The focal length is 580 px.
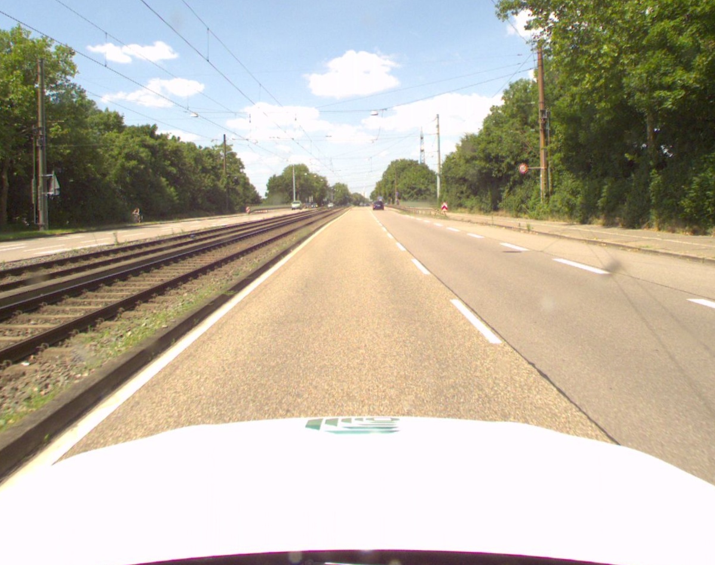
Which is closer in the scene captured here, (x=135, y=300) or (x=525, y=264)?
(x=135, y=300)

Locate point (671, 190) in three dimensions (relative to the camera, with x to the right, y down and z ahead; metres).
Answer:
(12.07, -3.55, 22.31)

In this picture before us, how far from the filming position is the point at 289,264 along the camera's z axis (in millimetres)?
14255

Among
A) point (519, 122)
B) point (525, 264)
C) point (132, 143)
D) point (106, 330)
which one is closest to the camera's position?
point (106, 330)

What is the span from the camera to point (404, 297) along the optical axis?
365 inches

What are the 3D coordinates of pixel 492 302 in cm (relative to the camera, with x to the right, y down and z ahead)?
(198, 26, 869)

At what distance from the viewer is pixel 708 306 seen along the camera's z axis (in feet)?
27.5

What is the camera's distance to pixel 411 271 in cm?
1265

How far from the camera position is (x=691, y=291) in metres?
9.75

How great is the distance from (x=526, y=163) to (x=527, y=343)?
4194 cm

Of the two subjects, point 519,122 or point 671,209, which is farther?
point 519,122

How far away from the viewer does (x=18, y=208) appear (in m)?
47.9

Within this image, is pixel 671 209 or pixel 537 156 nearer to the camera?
pixel 671 209

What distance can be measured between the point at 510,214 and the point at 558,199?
347 inches

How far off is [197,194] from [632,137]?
60.7 meters

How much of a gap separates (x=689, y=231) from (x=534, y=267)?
11.6 m

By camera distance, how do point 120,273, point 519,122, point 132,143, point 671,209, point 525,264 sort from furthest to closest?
point 132,143 > point 519,122 > point 671,209 > point 525,264 > point 120,273

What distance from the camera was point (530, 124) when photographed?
145 ft

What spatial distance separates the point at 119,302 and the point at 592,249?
1418cm

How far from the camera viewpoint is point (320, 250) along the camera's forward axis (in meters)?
18.2

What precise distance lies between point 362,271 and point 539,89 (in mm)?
30437

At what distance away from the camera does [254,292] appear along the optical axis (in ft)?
32.7

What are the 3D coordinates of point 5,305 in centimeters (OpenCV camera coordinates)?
(-552, 33, 909)
